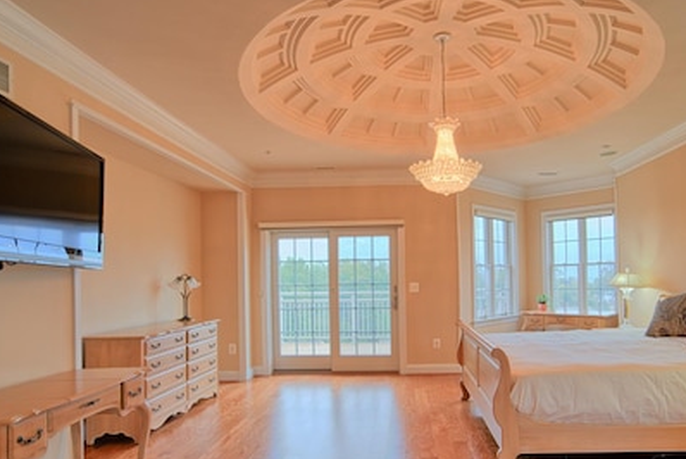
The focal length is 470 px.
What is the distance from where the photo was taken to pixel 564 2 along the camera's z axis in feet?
9.10

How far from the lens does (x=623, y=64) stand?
3.35 metres

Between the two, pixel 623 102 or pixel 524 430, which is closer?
pixel 524 430

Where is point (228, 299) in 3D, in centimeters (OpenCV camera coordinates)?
(-137, 89, 598)

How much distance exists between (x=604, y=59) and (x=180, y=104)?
3.27 meters

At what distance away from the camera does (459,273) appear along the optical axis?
5832mm

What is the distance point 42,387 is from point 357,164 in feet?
13.3

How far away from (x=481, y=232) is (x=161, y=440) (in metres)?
4.57

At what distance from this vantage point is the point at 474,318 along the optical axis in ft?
19.8

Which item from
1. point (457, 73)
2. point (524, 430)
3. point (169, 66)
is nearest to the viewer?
point (524, 430)

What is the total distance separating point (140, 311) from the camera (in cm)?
474

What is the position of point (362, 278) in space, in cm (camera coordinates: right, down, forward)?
(29, 66, 614)

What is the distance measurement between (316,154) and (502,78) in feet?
7.23

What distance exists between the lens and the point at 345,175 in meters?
6.15

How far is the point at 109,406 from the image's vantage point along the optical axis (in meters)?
2.54

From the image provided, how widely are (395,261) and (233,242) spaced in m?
2.04

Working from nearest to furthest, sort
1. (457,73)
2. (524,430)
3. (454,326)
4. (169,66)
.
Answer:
1. (524,430)
2. (169,66)
3. (457,73)
4. (454,326)

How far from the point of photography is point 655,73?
3.15m

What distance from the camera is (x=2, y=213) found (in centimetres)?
230

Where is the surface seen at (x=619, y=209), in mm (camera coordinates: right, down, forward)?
(3446, -247, 5452)

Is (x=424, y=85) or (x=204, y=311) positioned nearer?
(x=424, y=85)

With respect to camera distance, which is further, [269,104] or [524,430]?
[269,104]

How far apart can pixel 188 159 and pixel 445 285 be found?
3278mm
